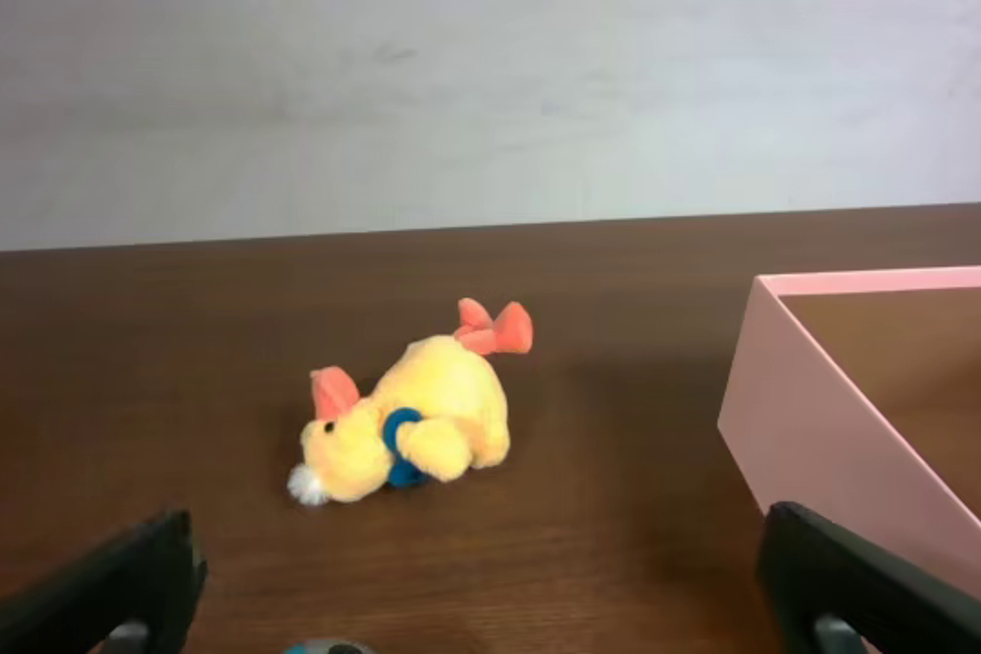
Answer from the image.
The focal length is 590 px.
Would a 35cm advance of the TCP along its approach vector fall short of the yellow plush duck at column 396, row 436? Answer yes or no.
no
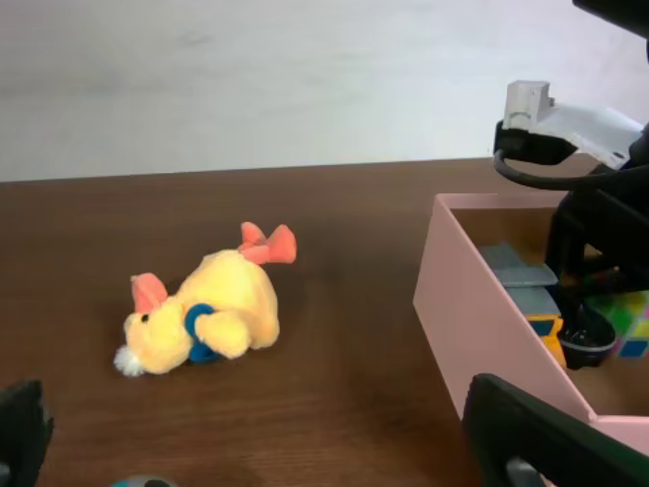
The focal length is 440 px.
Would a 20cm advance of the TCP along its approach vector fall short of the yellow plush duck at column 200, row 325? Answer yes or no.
no
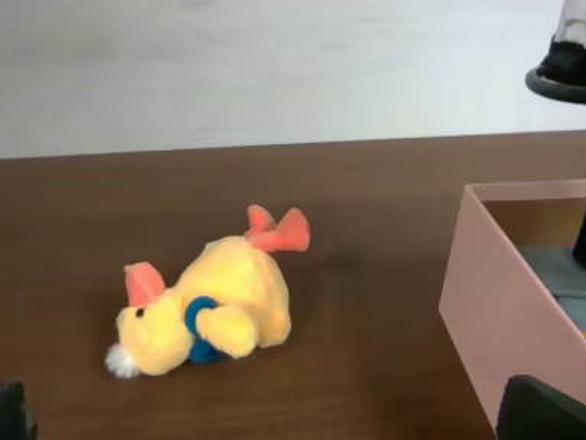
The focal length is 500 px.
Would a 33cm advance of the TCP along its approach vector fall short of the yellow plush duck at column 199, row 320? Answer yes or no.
no
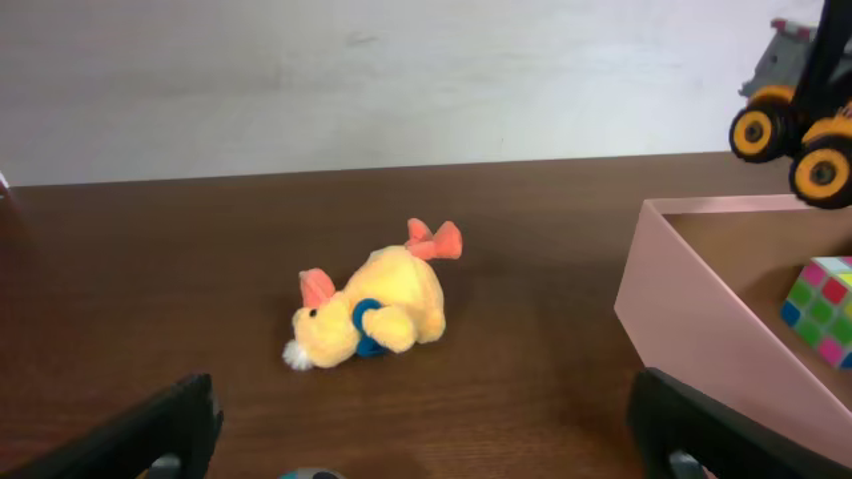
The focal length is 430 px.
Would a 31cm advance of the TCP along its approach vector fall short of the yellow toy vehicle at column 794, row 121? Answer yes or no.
no
